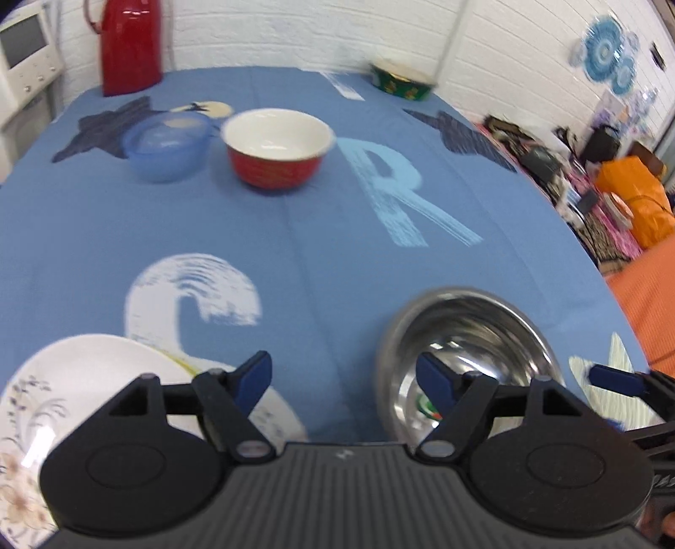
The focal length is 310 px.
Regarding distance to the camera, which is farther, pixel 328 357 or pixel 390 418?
pixel 328 357

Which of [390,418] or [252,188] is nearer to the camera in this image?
[390,418]

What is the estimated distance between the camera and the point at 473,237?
32.5cm

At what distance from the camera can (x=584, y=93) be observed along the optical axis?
79.5cm

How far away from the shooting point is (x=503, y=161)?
1.643ft

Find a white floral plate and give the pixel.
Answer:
(85, 380)

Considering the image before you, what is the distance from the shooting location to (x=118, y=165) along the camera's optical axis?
0.272 m

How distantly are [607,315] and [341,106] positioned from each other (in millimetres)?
521

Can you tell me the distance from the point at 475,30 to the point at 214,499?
95.5 cm

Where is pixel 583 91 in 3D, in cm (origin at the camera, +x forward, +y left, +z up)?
(78.6, -90.2, 72.8)

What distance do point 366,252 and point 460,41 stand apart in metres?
0.744

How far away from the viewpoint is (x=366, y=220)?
29.9 centimetres

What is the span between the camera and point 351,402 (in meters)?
0.190

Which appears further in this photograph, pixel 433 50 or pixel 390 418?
pixel 433 50

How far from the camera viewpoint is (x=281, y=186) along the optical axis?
10.82 inches

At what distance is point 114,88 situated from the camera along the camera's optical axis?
38.2cm

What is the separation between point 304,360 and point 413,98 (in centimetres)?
61.5

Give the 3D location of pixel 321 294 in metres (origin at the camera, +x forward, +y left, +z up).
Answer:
(0.235, 0.020, -0.011)
